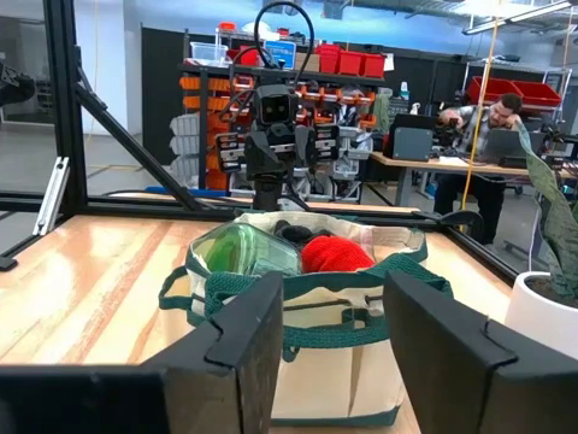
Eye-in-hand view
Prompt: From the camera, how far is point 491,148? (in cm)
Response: About 244.4 centimetres.

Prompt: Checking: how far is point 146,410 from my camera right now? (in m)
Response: About 0.036 metres.

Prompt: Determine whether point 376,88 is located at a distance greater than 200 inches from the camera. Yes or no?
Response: No.

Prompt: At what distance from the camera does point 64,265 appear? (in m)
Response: About 0.537 metres.

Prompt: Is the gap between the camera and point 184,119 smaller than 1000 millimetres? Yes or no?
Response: No.

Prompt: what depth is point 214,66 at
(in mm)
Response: About 2644 millimetres.

